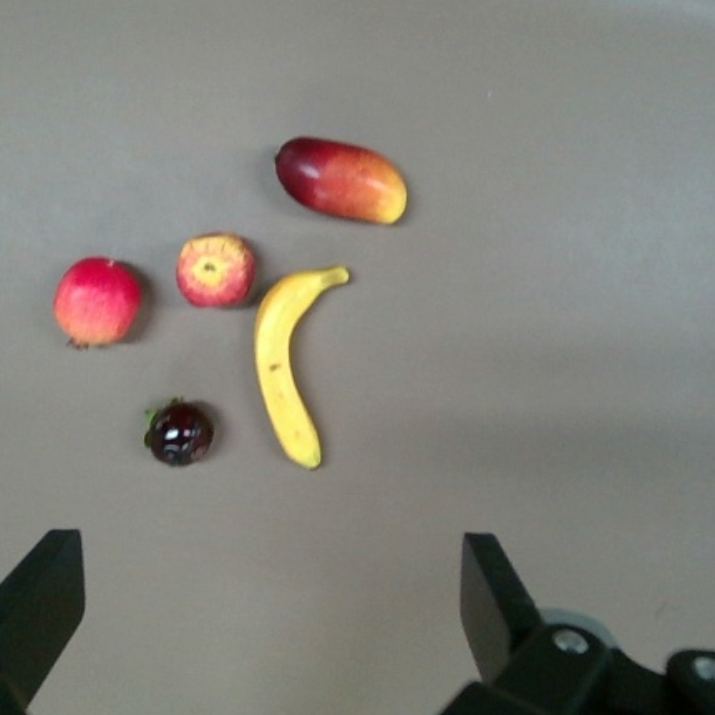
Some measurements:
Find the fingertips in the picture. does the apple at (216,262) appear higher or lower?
higher
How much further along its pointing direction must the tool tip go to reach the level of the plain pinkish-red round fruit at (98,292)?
approx. 40 cm
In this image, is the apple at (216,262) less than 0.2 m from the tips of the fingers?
no
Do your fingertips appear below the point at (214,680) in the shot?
no
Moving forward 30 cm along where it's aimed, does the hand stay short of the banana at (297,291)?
yes
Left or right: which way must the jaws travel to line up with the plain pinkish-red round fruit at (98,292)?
left
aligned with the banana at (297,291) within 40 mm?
no
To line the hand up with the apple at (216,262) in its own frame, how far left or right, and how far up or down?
7 cm left, then 8 cm up
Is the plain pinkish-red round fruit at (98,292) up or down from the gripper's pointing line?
up
